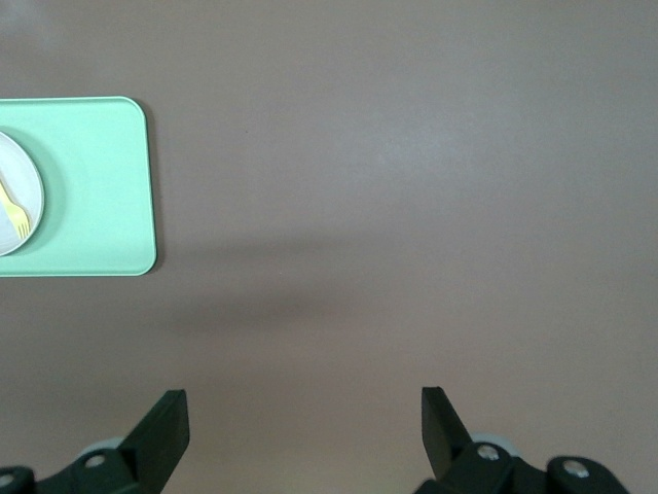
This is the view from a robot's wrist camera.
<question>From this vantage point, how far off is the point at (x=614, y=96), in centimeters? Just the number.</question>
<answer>55.2</answer>
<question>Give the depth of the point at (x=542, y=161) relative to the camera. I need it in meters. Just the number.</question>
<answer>0.569</answer>
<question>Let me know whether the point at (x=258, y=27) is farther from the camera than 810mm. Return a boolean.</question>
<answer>false</answer>
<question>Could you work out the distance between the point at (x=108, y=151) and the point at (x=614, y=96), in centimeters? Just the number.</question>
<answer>73.5</answer>
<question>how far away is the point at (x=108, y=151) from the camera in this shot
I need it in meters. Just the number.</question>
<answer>0.592</answer>
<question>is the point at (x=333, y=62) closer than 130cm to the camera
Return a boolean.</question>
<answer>true</answer>
